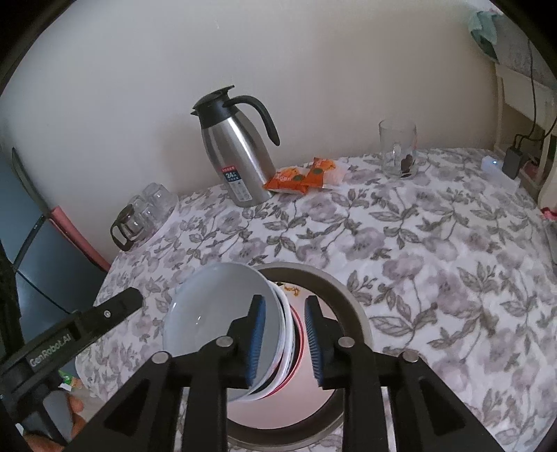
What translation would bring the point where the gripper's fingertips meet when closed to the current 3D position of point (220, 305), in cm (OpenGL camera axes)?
(-5.8, -1.9, -5.6)

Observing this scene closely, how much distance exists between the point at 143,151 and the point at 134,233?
0.29 metres

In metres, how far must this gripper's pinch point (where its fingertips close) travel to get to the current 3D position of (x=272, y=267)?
0.15

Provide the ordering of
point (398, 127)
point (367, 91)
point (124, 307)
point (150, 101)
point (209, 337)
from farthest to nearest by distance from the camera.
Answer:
point (150, 101) → point (367, 91) → point (398, 127) → point (209, 337) → point (124, 307)

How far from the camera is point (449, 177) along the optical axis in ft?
1.14

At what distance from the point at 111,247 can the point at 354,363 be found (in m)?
1.53

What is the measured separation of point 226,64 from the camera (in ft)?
1.24

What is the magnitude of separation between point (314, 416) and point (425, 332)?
170mm

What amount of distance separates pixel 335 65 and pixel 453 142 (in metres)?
0.40

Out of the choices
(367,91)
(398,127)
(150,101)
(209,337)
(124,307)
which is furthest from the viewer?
(150,101)

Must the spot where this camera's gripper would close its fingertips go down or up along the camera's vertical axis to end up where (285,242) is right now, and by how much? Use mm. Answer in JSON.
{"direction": "up", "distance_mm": 41}

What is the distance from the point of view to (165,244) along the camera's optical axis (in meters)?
0.54

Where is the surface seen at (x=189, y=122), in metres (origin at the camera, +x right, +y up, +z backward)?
(-0.271, 0.358, -0.507)

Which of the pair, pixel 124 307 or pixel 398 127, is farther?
pixel 398 127

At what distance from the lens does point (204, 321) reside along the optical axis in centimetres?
18.2

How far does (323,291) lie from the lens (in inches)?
9.48

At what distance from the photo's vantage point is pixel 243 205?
0.50m

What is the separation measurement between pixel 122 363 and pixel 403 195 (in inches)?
27.37

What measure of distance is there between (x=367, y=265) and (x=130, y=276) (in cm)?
61.3

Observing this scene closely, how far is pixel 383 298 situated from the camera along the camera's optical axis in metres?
0.26

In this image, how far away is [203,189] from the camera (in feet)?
2.18

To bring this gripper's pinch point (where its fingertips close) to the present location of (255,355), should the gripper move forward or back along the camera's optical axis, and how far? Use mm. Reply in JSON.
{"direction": "back", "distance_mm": 47}

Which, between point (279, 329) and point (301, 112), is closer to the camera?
point (279, 329)

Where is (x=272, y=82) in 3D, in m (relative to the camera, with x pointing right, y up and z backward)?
(-0.025, 0.398, -0.414)

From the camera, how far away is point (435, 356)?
185mm

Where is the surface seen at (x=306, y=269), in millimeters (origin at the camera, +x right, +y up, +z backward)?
(30, -30, -266)

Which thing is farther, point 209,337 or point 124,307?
point 209,337
